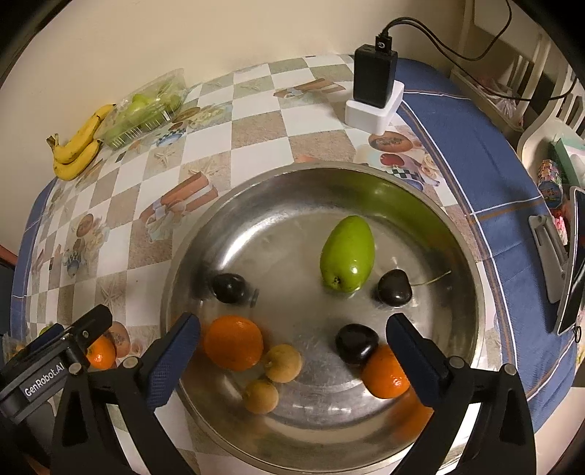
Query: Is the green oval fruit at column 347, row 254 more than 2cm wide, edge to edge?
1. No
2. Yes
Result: 2
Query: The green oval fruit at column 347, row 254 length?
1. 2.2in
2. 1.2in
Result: 1
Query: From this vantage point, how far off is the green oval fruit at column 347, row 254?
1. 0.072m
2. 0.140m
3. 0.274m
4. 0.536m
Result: 2
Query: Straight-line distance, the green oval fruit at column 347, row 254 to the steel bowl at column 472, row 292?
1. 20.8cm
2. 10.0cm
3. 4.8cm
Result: 2
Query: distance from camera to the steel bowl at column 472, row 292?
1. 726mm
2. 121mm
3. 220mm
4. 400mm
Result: 2
